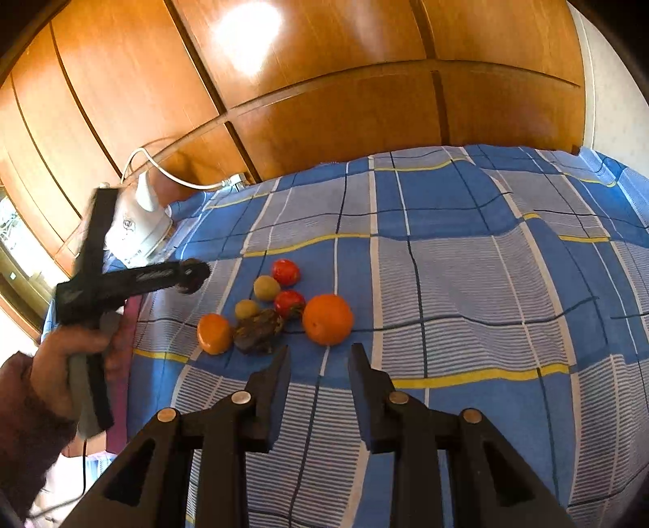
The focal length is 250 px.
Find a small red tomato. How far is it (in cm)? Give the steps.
Location: (289, 303)
Opposite edges: (290, 290), (290, 319)
Size in the image = 319 − 290 = 29 px
Real size ≈ 2.6 cm
Distance = focal length × real size ÷ size in the image = 250 × 2.6 ÷ 29 = 22.4 cm
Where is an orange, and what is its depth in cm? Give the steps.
Location: (327, 318)
Opposite edges: (302, 319), (353, 319)
Size in the image = 353 − 302 = 51 px
Real size ≈ 3.8 cm
Distance = focal length × real size ÷ size in the image = 250 × 3.8 ÷ 51 = 18.6 cm
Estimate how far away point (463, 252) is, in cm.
21.2
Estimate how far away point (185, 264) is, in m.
0.22
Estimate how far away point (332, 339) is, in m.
0.18
